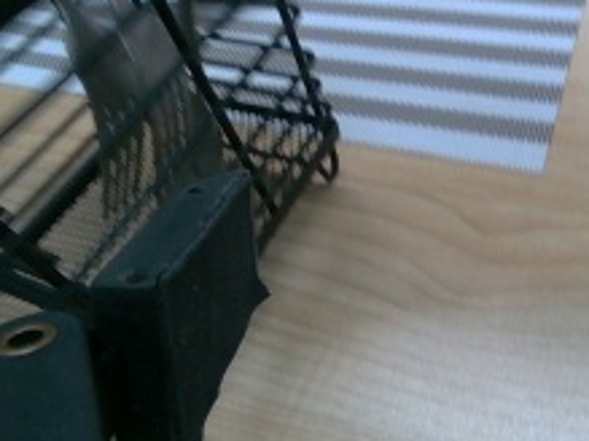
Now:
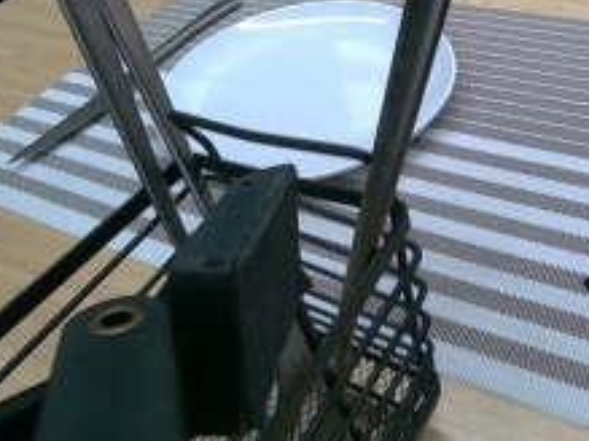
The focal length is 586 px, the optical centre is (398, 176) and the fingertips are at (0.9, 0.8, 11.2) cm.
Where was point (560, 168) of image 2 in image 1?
out of view
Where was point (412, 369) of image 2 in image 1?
[309, 116]
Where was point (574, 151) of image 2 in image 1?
out of view
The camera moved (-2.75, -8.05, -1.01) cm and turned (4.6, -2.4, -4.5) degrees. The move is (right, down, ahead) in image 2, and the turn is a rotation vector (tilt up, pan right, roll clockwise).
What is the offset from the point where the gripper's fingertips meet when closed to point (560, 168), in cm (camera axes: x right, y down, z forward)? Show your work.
In image 1: out of view, so can't triangulate
Estimated depth ≈ 32.9 cm
Right of the camera = (x - centre x) · depth / focal length = (560 - 398) · 32.9 / 586 = 9.1 cm
Down from the camera = (y - centre y) · depth / focal length = (168 - 176) · 32.9 / 586 = -0.4 cm
Offset = (right, down, depth) - fingertips = (9.1, -0.4, 32.9) - (0.9, 0.8, 11.2) = (8.2, -1.2, 21.7) cm
Would closing now pinch that exact spot? no
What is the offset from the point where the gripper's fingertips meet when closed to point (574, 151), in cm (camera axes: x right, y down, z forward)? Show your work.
In image 1: out of view, so can't triangulate
Estimated depth ≈ 33.7 cm
Right of the camera = (x - centre x) · depth / focal length = (574 - 398) · 33.7 / 586 = 10.1 cm
Down from the camera = (y - centre y) · depth / focal length = (151 - 176) · 33.7 / 586 = -1.4 cm
Offset = (right, down, depth) - fingertips = (10.1, -1.4, 33.7) - (0.9, 0.8, 11.2) = (9.2, -2.2, 22.5) cm
Would closing now pinch that exact spot? no
